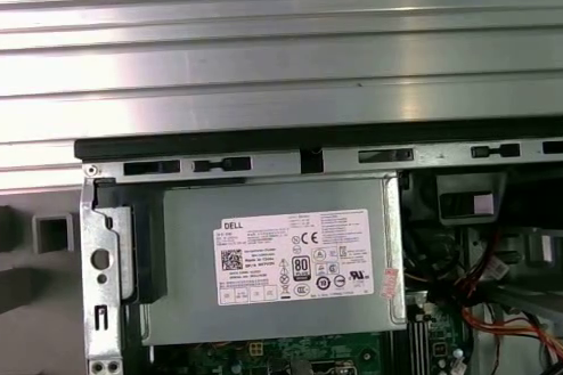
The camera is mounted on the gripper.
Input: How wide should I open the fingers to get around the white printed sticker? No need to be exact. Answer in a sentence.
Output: The width across the white printed sticker works out to 4 centimetres.
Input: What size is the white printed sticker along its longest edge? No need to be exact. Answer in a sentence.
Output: The physical length of the white printed sticker comes to roughly 8 centimetres.
